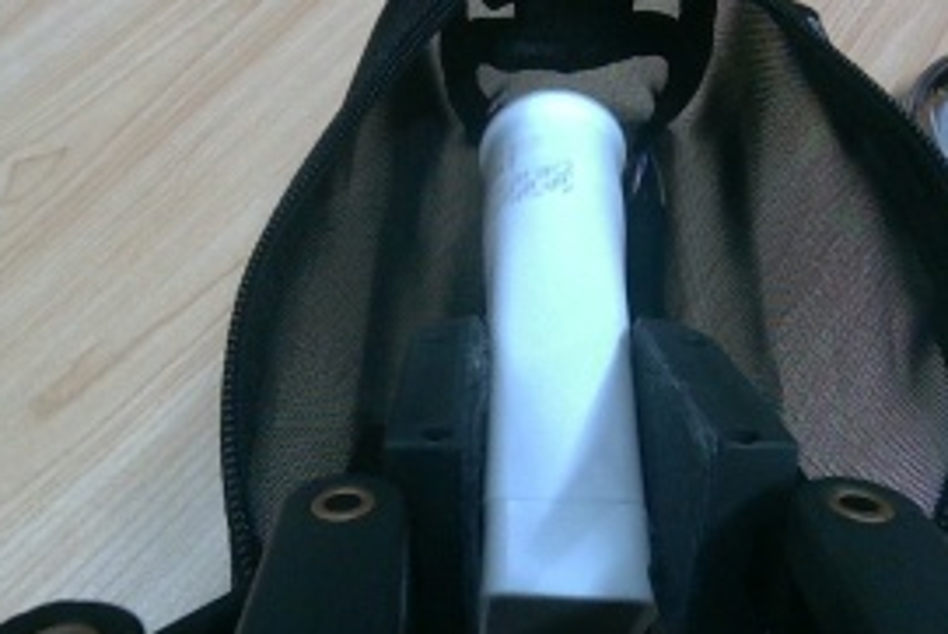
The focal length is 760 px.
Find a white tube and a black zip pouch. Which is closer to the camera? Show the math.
White tube: pixel (564, 555), depth ≈ 8.9 cm
Black zip pouch: pixel (680, 57), depth ≈ 16.8 cm
Comparison: 8.9 < 16.8
Closer to the camera: white tube
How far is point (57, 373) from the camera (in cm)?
17.6
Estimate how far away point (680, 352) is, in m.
0.095
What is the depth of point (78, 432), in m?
0.170
